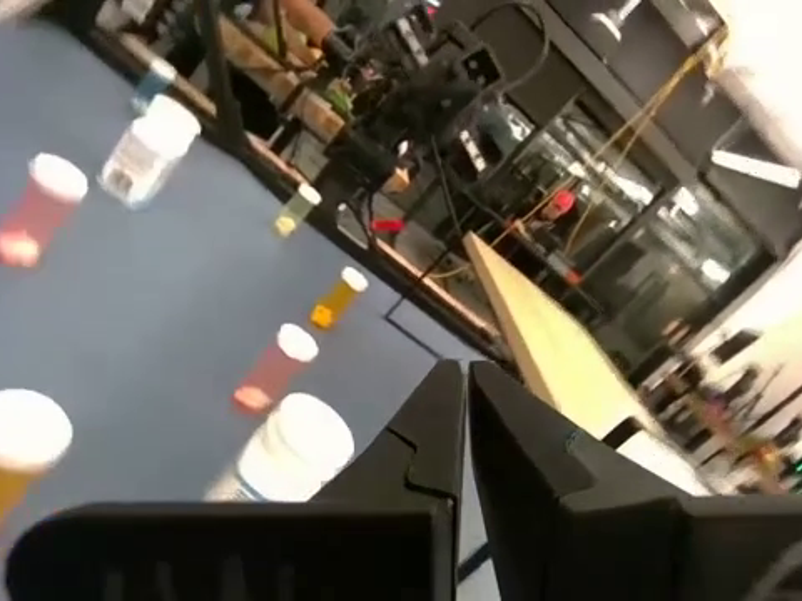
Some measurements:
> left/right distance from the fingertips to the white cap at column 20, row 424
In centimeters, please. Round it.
14 centimeters left or so.
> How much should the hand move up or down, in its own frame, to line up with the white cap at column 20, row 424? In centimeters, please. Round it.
It's 4 centimeters down.
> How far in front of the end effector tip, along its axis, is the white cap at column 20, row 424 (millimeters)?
That'd be 52 millimeters.
